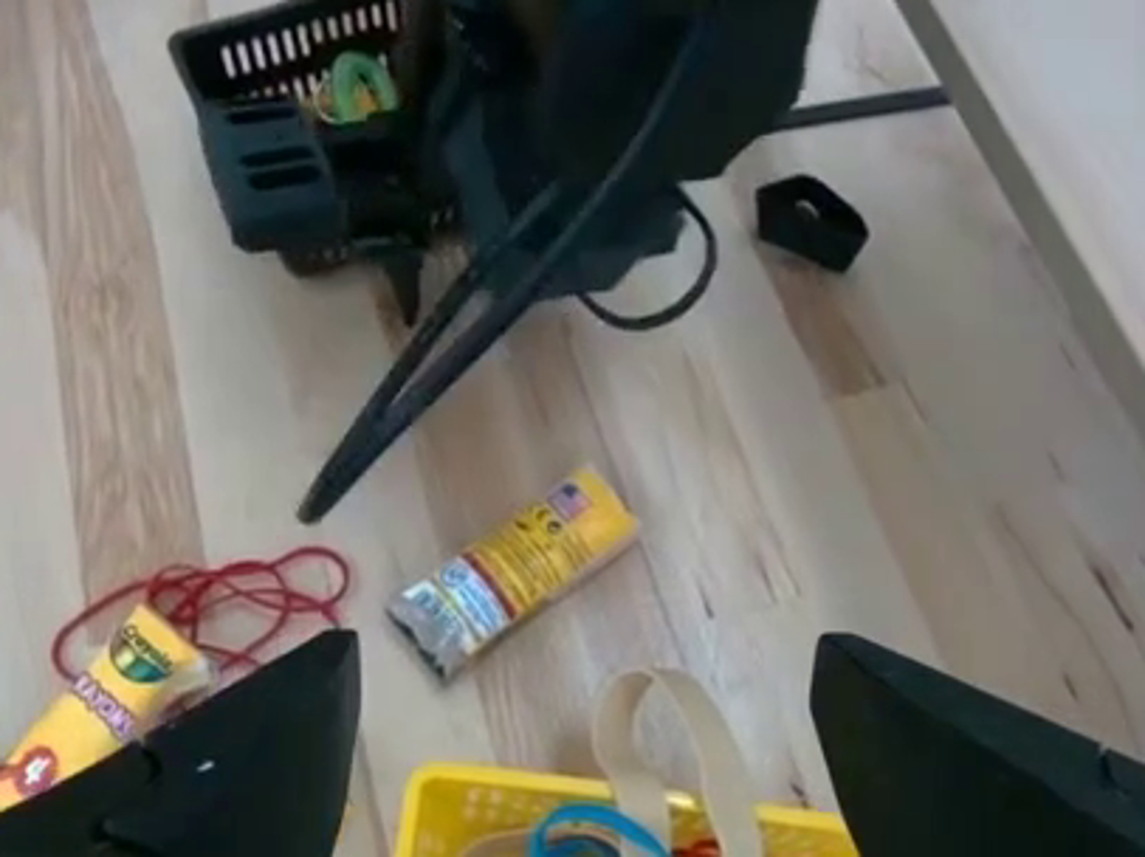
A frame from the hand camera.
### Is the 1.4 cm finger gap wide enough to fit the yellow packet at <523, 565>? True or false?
False

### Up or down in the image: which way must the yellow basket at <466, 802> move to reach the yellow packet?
Up

